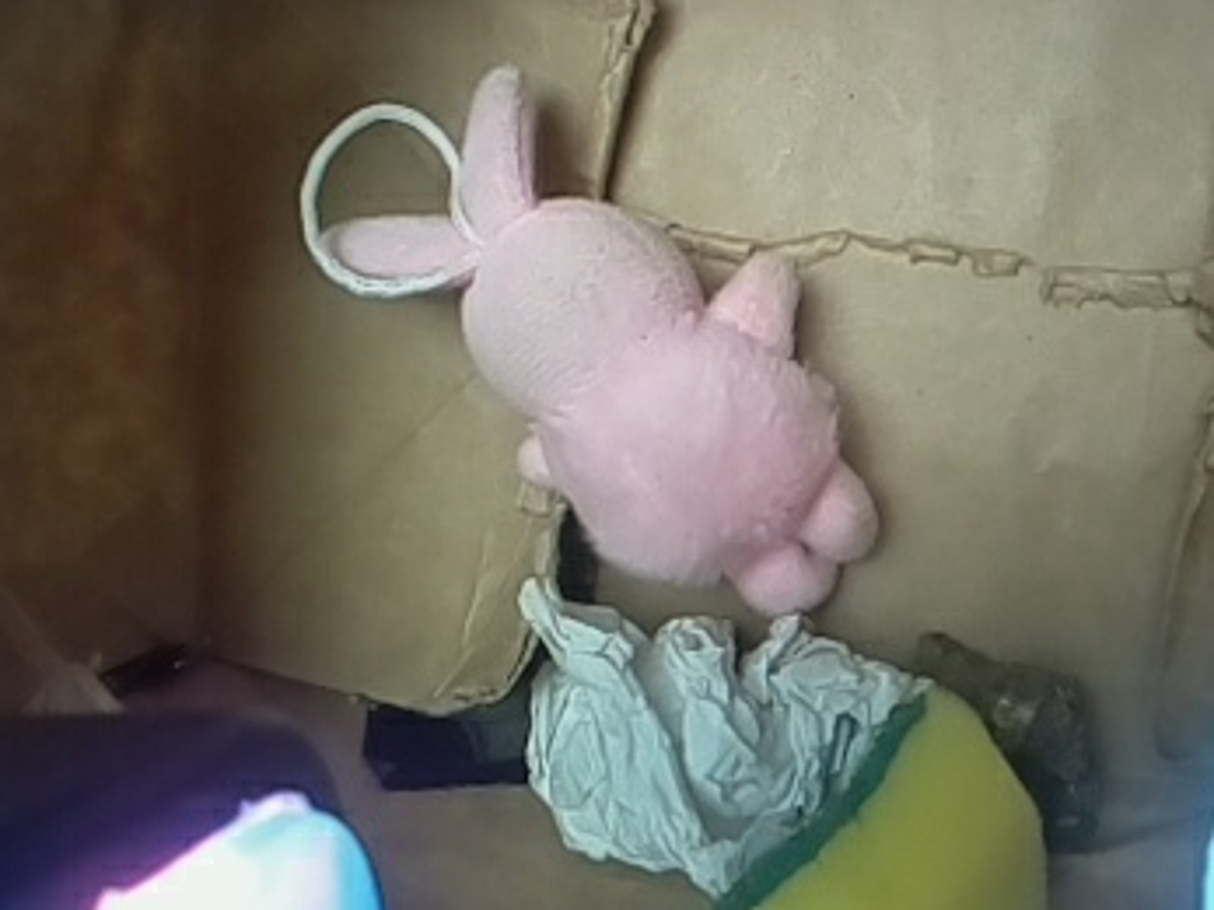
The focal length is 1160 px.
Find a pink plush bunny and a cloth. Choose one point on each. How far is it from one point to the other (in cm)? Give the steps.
Pink plush bunny: at (680, 428), depth ≈ 17.1 cm
Cloth: at (680, 754), depth ≈ 18.0 cm
Offset in the image plane ≈ 5.2 cm
Depth offset = 18.0 - 17.1 = 0.9 cm
Total distance = √(offset in the image plane² + depth offset²) = √(5.2² + 0.9²) = 5.3 cm
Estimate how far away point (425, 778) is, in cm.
21.3
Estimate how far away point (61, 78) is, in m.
0.205
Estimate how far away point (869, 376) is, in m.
0.203
